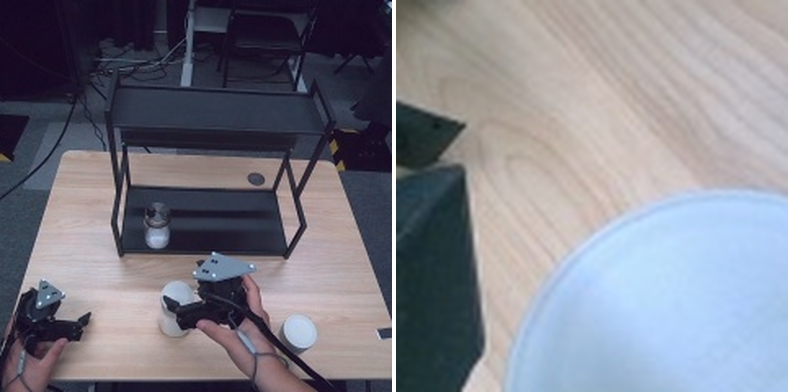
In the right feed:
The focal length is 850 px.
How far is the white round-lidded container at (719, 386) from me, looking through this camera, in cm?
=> ~10.2 cm.
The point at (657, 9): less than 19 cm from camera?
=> No.
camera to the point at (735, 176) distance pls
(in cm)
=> ~28.2 cm.
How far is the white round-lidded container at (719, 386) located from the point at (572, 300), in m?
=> ~0.023 m.
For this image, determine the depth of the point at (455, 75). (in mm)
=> ~333 mm.
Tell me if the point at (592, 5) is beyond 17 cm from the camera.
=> Yes.
